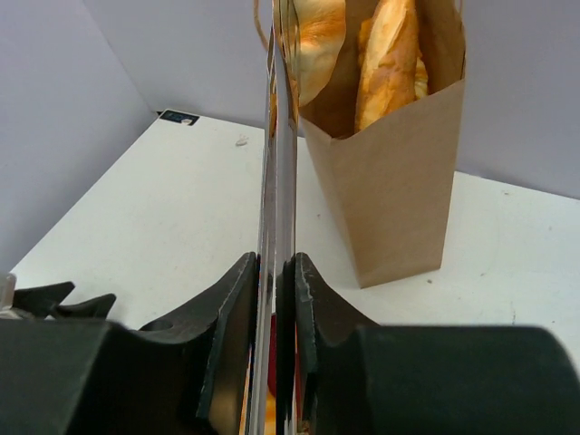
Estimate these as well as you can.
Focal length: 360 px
Q1. Determine the additional camera distance of the spot at pixel [64, 182] over the spot at pixel [178, 20]. Report lengths in centimetres. A rough figure will do. Leave out the unit.
A1. 12

Q2. Determine the additional camera distance of the spot at pixel [102, 270] over the spot at pixel [63, 396]. Report lengths in centimetres. A rough figure will do. Leave out the unit.
A2. 61

Q3. Check: the spot at pixel [18, 158] nearer than 30 centimetres to camera?
A3. No

Q4. Work out how far the spot at pixel [61, 36] is from the camera's viewpoint. Report lengths in centimetres. A rough figure will do. Leave out the unit.
A4. 69

Q5. So how far away from us is the spot at pixel [43, 227] in this picture in centimetres? A rough figure will do. Leave out the unit.
A5. 76

